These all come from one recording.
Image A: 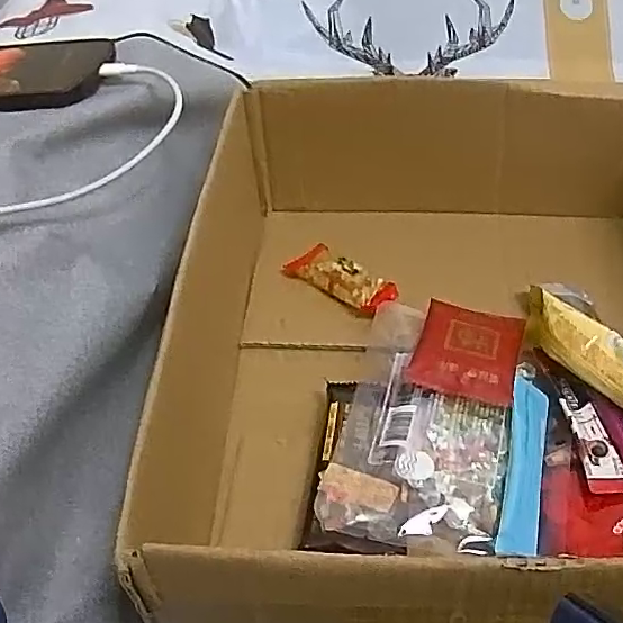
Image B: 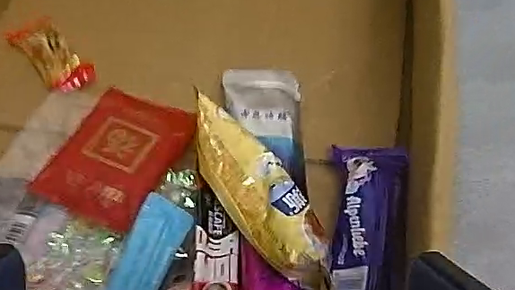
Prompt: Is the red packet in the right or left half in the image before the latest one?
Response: Right

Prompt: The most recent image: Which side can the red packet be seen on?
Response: Left

